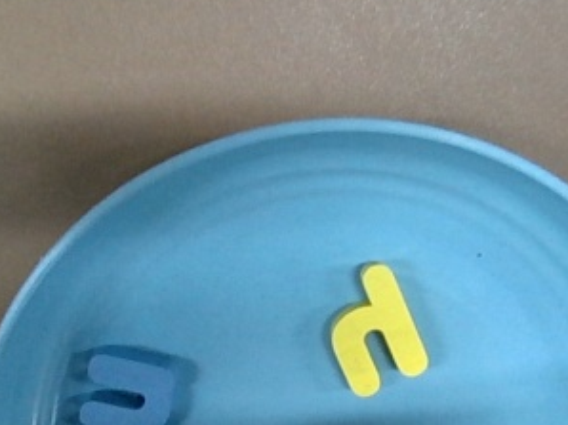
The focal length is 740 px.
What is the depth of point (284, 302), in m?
0.206
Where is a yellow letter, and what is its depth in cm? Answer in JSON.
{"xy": [385, 315], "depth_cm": 20.1}
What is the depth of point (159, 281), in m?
0.201
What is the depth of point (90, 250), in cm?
18.3
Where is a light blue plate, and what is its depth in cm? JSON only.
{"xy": [549, 424], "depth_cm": 21.8}
